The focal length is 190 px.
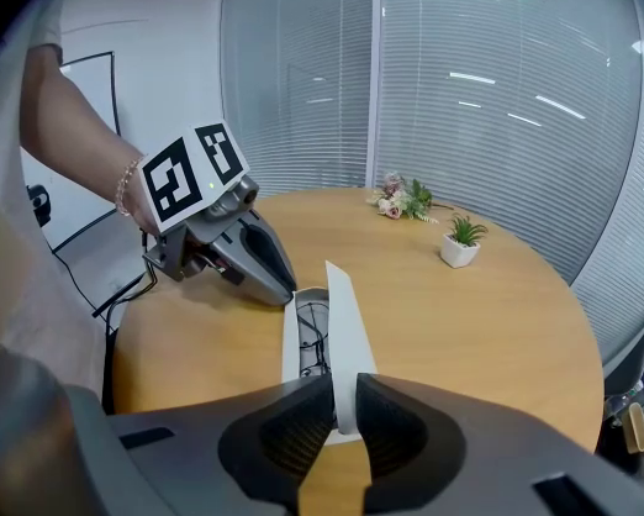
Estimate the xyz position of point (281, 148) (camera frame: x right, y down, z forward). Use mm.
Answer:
(-249, -661, 1062)

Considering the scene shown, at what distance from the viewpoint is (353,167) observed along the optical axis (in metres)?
0.88

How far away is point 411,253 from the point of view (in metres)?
0.33

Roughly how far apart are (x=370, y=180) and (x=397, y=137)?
0.23 m

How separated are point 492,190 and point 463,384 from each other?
2.566 feet

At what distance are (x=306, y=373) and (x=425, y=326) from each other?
14.6cm

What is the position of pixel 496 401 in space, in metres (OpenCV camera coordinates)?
(0.167, 0.136, 0.101)

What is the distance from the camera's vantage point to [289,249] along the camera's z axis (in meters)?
0.36

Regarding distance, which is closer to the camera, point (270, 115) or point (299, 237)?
point (299, 237)

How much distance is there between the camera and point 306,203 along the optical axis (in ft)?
2.04

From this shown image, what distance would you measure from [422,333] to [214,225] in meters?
0.25

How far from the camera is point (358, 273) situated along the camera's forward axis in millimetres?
286

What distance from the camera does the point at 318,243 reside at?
1.232ft

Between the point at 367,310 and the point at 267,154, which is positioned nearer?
the point at 367,310

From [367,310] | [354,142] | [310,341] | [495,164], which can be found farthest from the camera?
[354,142]

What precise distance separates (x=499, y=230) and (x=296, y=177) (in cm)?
103.6

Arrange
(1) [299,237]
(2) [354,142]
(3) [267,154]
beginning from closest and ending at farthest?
(1) [299,237]
(2) [354,142]
(3) [267,154]

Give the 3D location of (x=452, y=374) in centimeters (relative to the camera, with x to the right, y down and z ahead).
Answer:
(12.9, 11.5, 13.7)

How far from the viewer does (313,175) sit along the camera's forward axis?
1.03 metres

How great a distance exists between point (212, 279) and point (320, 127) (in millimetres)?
924

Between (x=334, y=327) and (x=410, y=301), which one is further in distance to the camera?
(x=410, y=301)

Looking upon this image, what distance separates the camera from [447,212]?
0.55 meters

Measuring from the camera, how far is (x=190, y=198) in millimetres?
141
